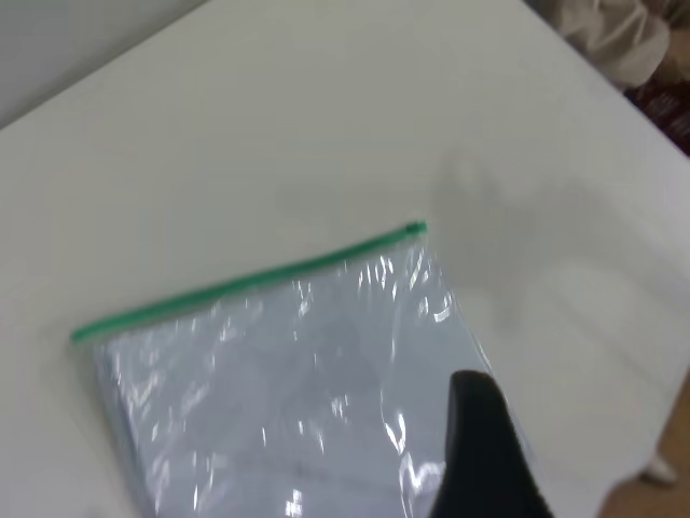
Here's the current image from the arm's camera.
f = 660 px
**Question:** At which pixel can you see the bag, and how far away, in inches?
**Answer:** (268,389), 21 inches

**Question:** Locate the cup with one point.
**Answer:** I can't see the cup here.

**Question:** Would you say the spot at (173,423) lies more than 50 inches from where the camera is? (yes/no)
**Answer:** no

